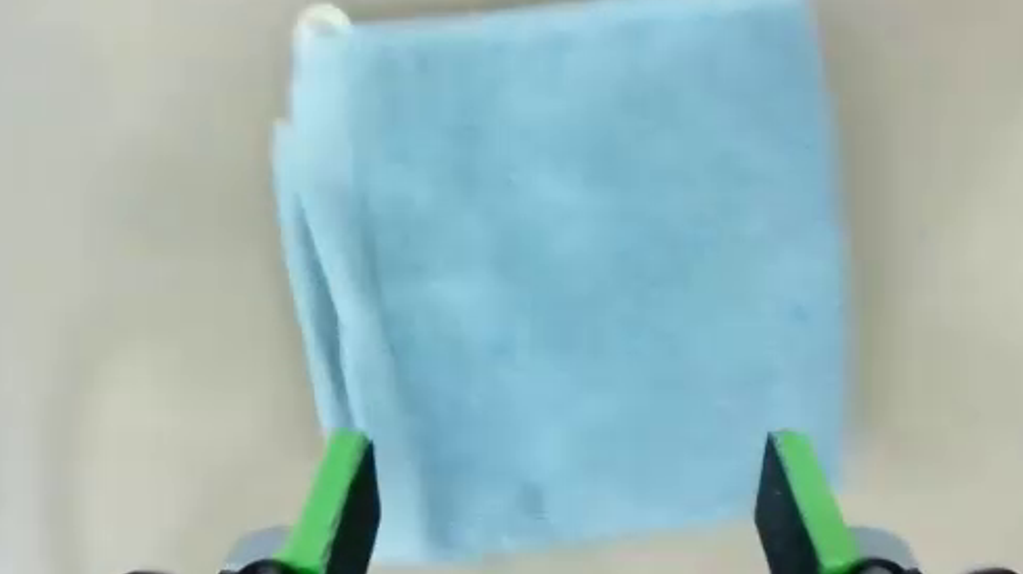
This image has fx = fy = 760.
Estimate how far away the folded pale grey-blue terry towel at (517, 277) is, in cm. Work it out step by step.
Physical span ≈ 19.4 cm
Opposite edges: (294, 303), (844, 239)
Span in the image = √((844 − 294)² + (303 − 239)²) = 554 px
Distance from the camera = focal length × physical span / span in the image = 760 × 19.4 / 554 = 26.6 cm
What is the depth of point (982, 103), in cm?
23.7
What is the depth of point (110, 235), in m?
0.27
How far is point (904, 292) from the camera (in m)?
0.25
